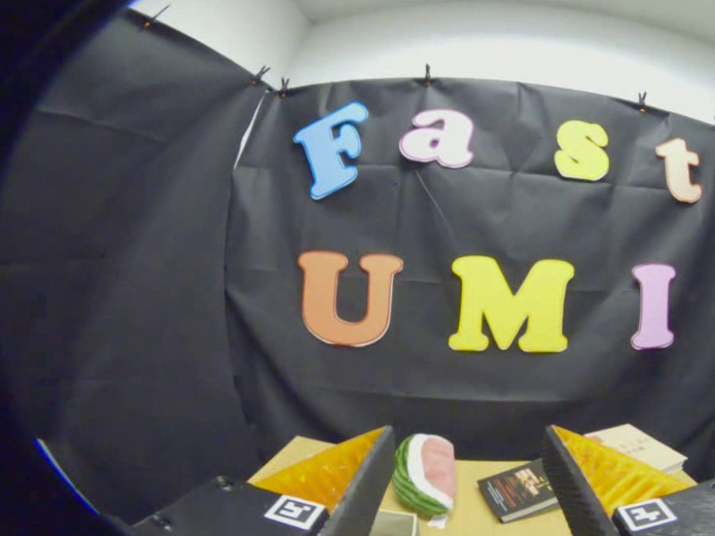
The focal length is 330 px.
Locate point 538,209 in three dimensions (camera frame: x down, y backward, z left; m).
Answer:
(-0.208, -0.855, -0.518)

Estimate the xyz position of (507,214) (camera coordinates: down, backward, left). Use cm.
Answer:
(-18.6, -88.5, -42.8)

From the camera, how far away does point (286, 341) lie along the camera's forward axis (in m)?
1.058

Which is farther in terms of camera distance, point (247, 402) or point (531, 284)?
point (247, 402)

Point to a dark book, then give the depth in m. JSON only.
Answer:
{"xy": [517, 490], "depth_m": 0.503}

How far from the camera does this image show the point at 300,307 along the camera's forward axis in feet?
3.496

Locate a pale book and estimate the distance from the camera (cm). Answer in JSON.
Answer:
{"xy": [639, 445], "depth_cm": 45.7}

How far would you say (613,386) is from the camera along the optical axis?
2.343 feet

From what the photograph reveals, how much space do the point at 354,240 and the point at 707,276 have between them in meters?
1.195

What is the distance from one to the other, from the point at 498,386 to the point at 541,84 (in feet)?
3.901

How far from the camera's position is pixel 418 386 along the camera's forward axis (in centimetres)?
91.5

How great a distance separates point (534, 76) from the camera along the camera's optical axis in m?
0.901

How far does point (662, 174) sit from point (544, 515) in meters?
1.238

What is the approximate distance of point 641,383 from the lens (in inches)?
26.88

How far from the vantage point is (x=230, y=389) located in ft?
3.579

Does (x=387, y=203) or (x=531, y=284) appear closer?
(x=531, y=284)

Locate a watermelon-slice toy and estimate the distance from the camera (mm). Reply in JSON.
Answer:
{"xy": [425, 474], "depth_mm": 553}

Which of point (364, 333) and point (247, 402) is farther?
point (247, 402)

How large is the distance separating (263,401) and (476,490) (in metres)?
0.783

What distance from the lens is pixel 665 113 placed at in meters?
0.709
